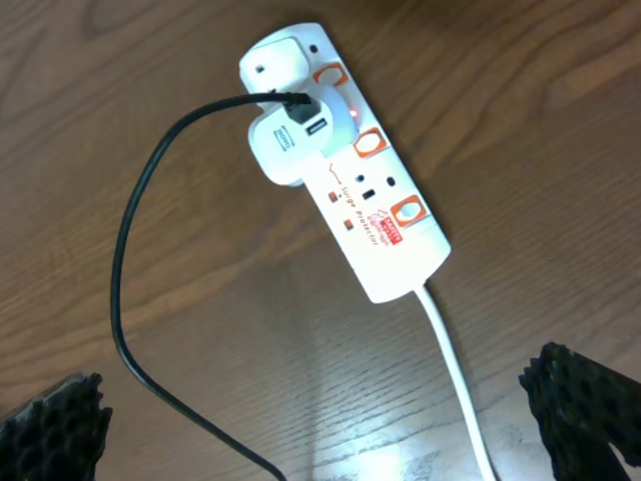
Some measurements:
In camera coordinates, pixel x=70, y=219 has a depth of 37.7 cm.
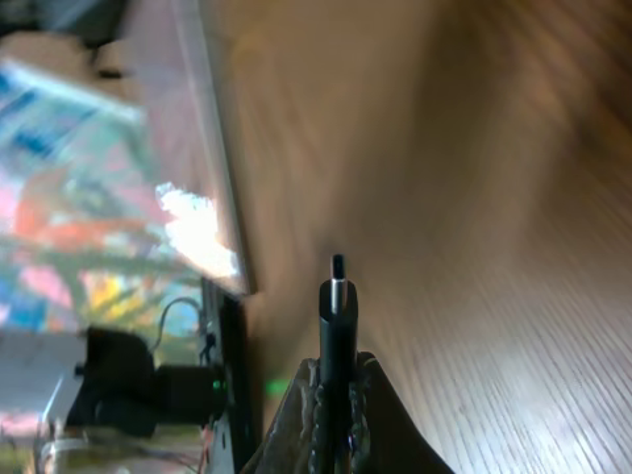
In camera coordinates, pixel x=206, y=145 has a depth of 13.8 cm.
